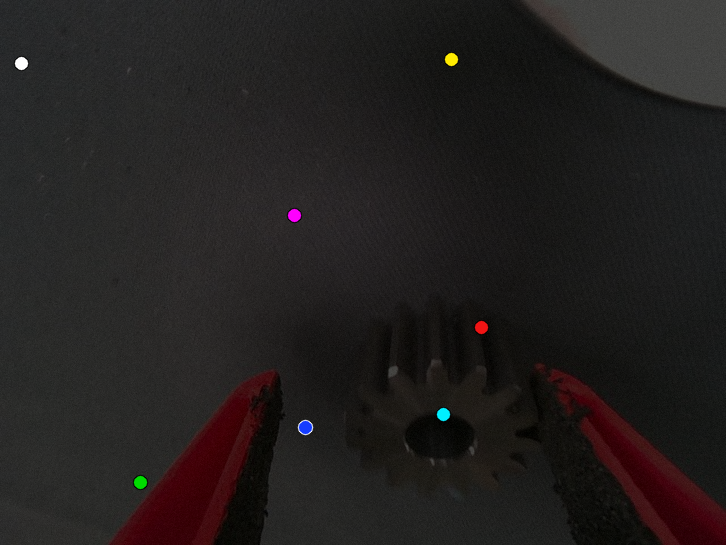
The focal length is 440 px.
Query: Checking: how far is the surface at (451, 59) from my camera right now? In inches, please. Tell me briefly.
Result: Looks like 3.1 in.
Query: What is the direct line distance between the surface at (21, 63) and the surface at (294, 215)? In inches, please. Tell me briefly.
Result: ~2.4 in
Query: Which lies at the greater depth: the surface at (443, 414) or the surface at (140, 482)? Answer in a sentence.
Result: I'd go with the surface at (140, 482).
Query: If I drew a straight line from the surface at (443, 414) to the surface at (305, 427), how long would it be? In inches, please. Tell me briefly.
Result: Close to 2.1 in.
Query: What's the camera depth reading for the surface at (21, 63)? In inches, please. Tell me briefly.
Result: 3.4 in, roughly.
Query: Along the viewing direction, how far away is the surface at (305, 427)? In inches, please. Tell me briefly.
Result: 5.0 in from the camera.
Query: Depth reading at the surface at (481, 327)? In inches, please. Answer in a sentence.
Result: Its depth is about 3.9 in.
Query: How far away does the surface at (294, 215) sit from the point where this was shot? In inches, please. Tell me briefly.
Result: 3.8 in.
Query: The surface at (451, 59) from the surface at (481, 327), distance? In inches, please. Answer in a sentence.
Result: They're about 2.2 in apart.
